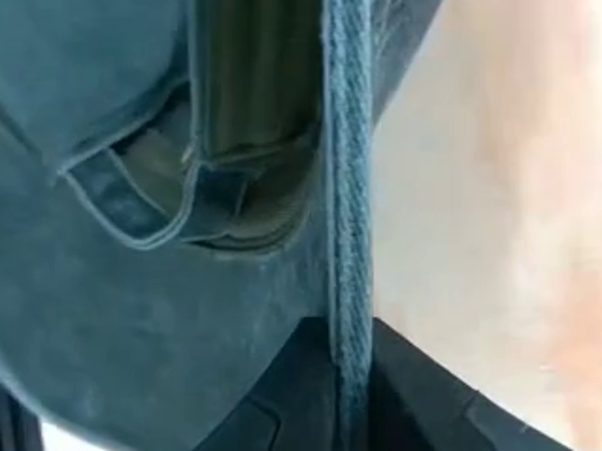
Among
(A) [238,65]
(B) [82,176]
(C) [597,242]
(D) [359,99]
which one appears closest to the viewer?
(D) [359,99]

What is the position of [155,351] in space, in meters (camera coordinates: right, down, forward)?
(-0.043, 0.038, 0.181)

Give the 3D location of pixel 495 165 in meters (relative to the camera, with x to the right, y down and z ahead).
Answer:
(0.055, -0.017, 0.174)

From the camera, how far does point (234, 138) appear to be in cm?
14.9

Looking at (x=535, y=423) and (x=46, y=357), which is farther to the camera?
(x=46, y=357)

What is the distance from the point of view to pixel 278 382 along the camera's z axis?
0.078 meters

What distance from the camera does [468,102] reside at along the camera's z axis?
0.179 meters

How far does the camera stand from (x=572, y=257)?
0.163 metres

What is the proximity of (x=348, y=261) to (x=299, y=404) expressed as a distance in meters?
0.026

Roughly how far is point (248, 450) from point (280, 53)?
0.321 feet

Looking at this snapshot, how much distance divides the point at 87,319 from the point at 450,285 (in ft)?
0.361

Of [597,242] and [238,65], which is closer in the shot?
[238,65]

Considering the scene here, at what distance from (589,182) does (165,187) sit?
0.118 meters

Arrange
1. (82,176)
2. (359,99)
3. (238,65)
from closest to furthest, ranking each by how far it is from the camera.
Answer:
(359,99)
(238,65)
(82,176)

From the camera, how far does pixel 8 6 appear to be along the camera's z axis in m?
0.173

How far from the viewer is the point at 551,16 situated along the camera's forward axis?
173mm

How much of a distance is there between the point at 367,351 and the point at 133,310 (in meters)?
0.113

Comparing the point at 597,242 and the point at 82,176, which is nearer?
the point at 597,242

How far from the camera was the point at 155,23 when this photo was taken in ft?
0.566

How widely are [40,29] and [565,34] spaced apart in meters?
0.147

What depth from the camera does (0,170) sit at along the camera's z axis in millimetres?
184

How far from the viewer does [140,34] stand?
0.174 metres

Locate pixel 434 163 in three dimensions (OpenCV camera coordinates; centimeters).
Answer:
(3.9, -1.8, 18.1)
